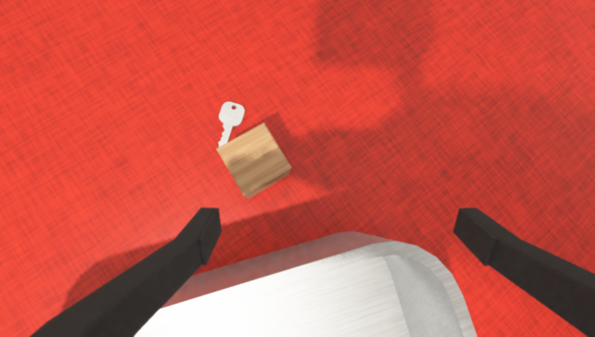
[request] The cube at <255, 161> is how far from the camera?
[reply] Its depth is about 17.6 cm.
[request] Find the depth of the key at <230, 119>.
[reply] Maybe 21.4 cm.
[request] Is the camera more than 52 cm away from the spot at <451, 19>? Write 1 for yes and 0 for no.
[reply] 0
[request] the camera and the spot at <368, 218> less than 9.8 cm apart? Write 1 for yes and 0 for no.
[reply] 0
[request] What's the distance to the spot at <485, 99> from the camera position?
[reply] Depth: 24.3 cm.
